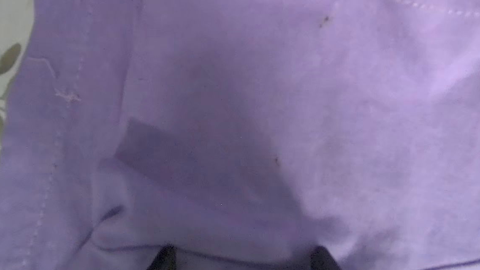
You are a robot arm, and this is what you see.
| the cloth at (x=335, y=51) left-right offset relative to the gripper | right 3.0cm |
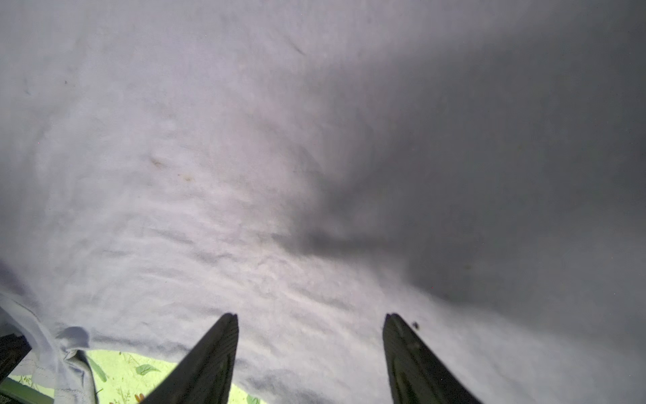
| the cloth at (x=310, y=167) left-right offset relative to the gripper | right 0.1cm |
